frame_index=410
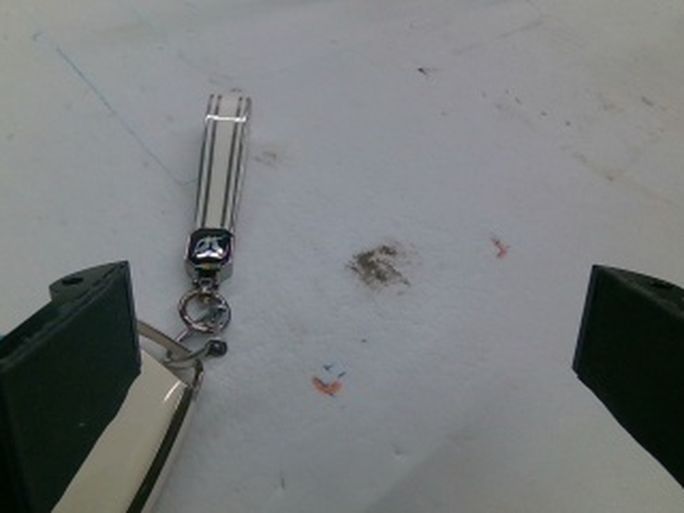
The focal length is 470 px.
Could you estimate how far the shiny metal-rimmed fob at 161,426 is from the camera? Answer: roughly 119 millimetres
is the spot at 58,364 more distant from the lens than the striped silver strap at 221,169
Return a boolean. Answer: false
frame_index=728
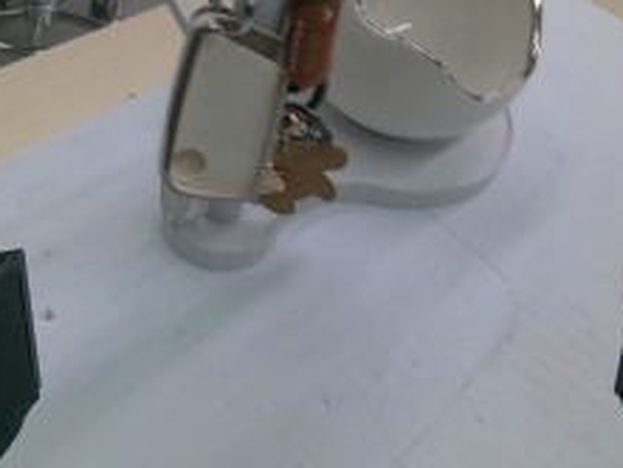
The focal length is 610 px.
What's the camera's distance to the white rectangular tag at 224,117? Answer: roughly 218 millimetres
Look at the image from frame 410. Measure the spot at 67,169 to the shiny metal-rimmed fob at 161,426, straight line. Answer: roughly 124 millimetres
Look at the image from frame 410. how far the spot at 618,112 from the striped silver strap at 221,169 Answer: roughly 250 millimetres
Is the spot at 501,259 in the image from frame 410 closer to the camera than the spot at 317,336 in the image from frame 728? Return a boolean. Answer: true
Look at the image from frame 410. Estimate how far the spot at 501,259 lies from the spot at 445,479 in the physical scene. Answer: roughly 94 millimetres
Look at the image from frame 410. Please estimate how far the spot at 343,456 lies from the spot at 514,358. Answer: roughly 72 millimetres
